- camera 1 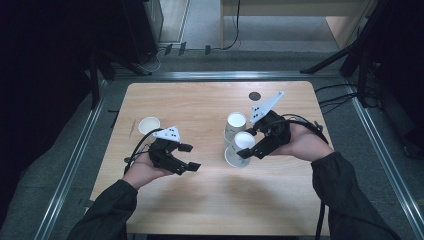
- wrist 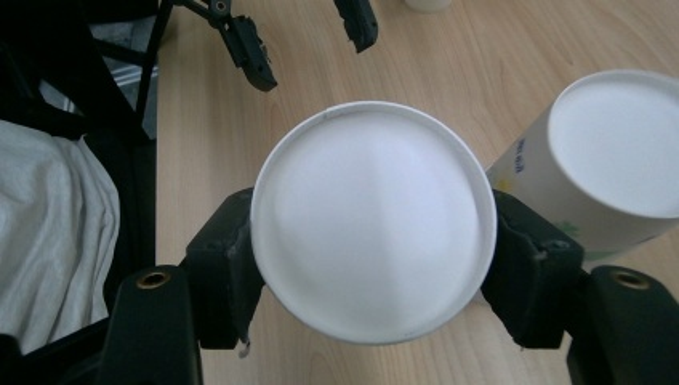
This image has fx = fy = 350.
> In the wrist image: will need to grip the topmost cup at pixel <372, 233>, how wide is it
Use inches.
2.1 inches
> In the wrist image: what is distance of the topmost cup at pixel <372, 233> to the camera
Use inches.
Depth: 3.2 inches.
